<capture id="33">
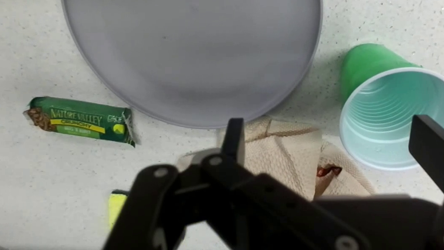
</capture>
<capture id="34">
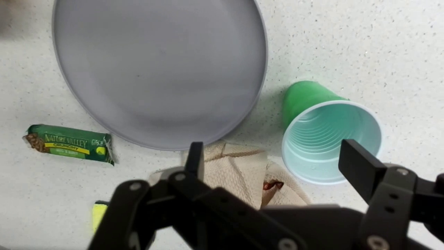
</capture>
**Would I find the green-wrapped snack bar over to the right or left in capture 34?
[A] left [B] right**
[A] left

